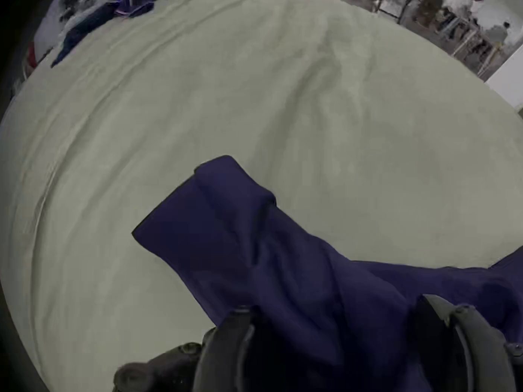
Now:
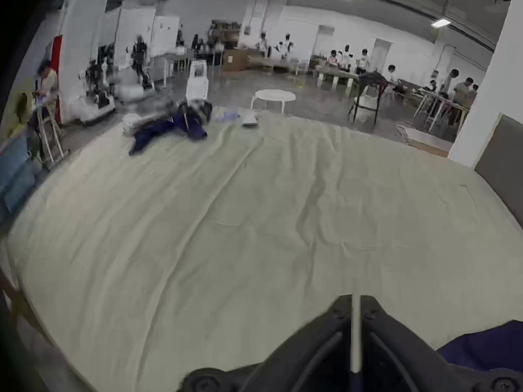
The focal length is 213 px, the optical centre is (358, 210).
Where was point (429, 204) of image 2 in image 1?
[497, 146]
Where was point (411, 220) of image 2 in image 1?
[486, 171]
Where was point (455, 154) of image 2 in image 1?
[496, 85]
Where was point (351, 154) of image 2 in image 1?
[384, 38]
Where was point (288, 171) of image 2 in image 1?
[267, 37]
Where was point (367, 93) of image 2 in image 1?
out of view
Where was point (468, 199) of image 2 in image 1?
out of view
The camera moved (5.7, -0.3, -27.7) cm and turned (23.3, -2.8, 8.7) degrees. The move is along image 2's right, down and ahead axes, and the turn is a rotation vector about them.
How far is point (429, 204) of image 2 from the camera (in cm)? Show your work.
Match in image 1: (497, 146)
Lens distortion: too large to triangulate
Depth ≈ 63.9 cm
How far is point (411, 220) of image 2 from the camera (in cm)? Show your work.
Match in image 1: (486, 171)
Lens distortion: too large to triangulate
Depth ≈ 54.3 cm
